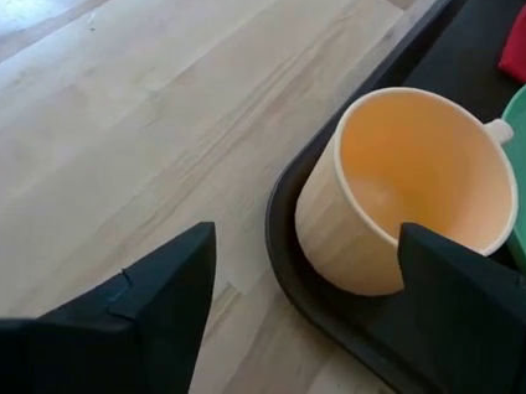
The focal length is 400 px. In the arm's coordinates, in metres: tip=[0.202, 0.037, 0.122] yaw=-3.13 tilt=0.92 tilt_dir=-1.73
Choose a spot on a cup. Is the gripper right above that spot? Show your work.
Cup: pixel (413, 166)
Where the gripper would land: (246, 332)
Gap right in the image ≈ 0.086 m
Gap up in the image ≈ 0.083 m
Image right, in the arm's axes = (cos(yaw), sin(yaw)) = (cos(-3.13), sin(-3.13)) = (-1.000, -0.012)
Image up, in the arm's axes = (-sin(yaw), cos(yaw)) = (0.012, -1.000)
Move = gap right × image right + gap up × image up = 0.086 × (-1.000, -0.012) + 0.083 × (0.012, -1.000) = (-0.085, -0.084) m
Target = tip + move = (0.202, 0.037) + (-0.085, -0.084) = (0.117, -0.047) m
Length of the move = √((-0.085)² + (-0.084)²) = 0.120 m
Lined up (within 0.02 m)? 0.120 ≥ 0.02, so no
